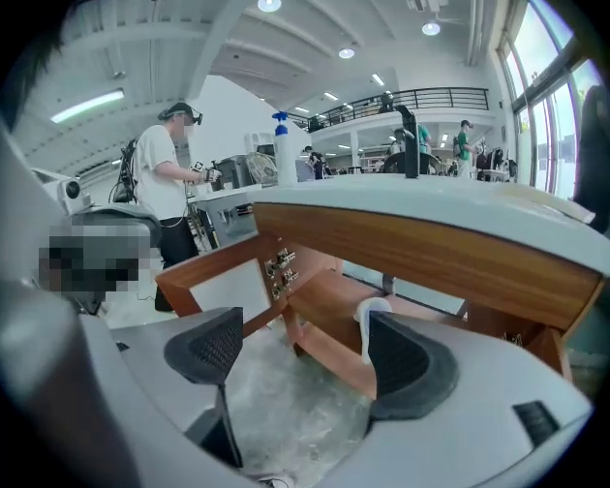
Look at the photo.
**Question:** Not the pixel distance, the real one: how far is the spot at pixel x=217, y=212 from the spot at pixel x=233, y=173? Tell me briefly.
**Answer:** Estimated: 190 cm.

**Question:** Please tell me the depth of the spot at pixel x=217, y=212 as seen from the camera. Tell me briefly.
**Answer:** Somewhere near 83 cm.

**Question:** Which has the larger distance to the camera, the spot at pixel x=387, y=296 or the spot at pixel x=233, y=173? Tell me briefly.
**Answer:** Probably the spot at pixel x=233, y=173.

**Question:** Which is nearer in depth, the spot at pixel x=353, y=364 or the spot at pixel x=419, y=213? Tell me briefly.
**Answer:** Looks like the spot at pixel x=419, y=213.

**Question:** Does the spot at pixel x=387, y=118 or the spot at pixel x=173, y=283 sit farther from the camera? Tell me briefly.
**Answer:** The spot at pixel x=387, y=118 is further away.

